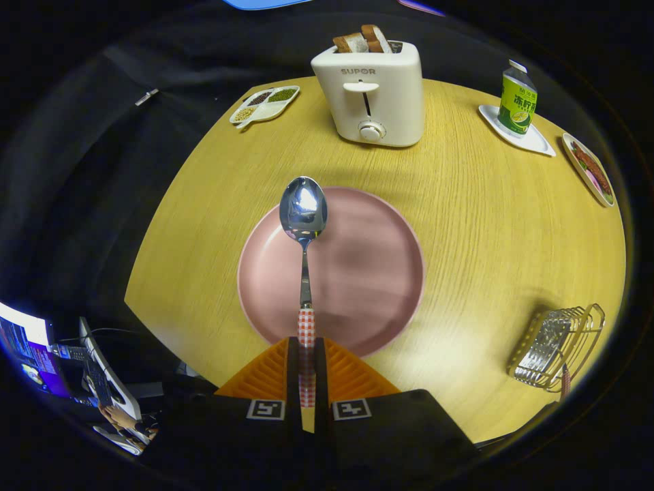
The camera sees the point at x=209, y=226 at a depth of 0.320 m.
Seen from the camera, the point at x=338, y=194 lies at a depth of 0.253 m.
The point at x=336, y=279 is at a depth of 0.230 m.
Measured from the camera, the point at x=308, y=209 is 0.171 m away.
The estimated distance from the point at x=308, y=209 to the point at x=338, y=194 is 0.094 m.
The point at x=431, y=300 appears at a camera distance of 0.202 m.
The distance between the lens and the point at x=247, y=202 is 0.316 m.
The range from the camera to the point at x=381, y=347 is 0.178 m.
